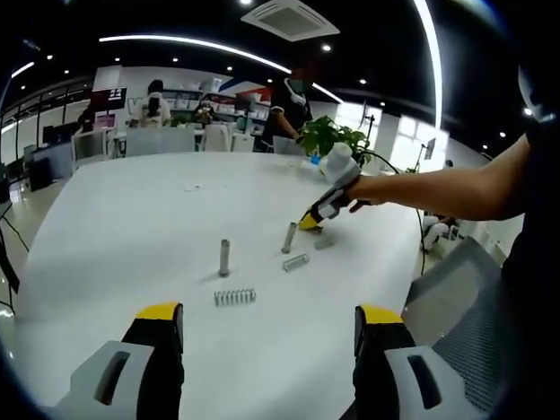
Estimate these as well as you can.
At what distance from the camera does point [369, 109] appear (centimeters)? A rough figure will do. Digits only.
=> 431
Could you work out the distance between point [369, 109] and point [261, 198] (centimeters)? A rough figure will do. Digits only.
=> 531
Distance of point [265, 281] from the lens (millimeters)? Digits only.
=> 262
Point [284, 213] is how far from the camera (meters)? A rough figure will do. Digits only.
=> 0.49
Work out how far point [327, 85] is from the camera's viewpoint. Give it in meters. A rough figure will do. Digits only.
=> 4.36
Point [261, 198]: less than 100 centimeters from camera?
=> yep
